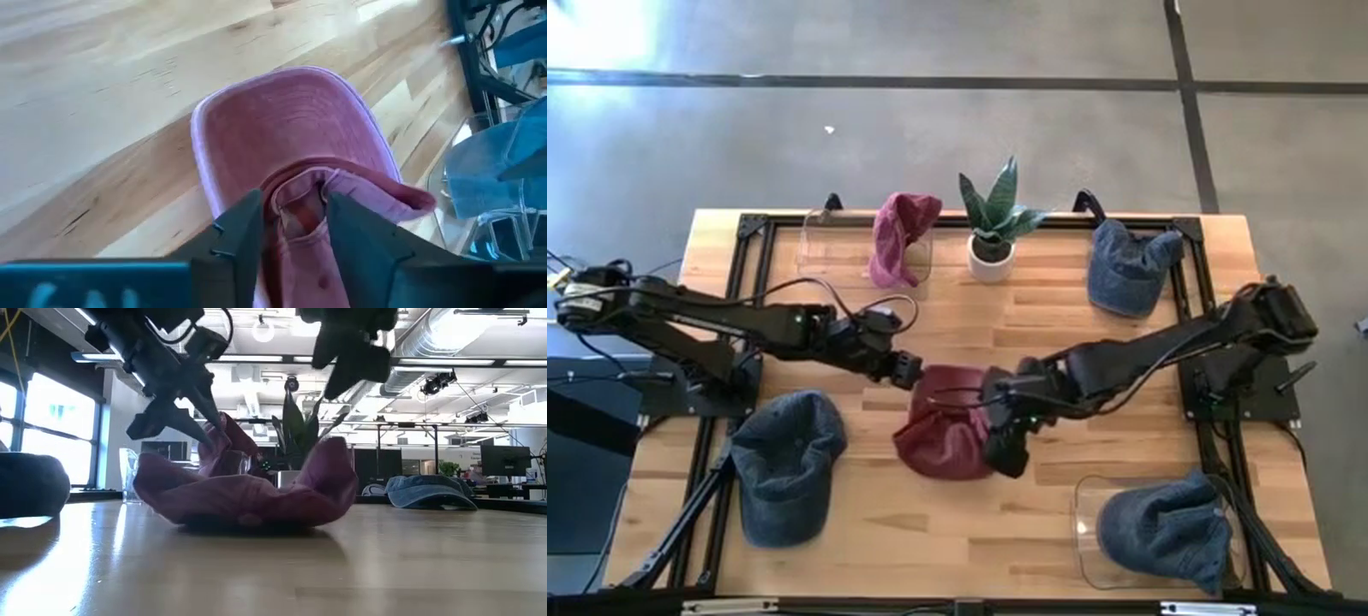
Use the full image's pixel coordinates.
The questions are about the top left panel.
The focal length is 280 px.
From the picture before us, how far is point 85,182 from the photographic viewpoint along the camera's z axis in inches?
6.05

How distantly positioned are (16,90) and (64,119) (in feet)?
0.076

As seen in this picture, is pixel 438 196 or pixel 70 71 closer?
pixel 70 71

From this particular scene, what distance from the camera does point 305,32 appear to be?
258 mm

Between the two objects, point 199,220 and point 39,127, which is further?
point 199,220

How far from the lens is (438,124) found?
0.422 metres

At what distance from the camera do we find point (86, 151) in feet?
0.507

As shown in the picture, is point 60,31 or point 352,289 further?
point 60,31

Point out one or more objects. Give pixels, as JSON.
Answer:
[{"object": "hat", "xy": [291, 146]}]

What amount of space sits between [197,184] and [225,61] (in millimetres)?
93

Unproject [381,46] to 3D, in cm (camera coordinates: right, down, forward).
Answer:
(12.8, -13.4, 33.3)

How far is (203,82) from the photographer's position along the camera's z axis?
0.646 feet

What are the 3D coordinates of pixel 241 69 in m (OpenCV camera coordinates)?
(-0.027, -0.067, 0.216)

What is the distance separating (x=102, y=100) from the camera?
0.159 meters

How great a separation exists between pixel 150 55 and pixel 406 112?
12.41 inches

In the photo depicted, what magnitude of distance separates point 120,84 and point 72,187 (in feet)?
0.213

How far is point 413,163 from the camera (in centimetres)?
37.2

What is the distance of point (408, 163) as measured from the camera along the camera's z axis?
36.4 centimetres
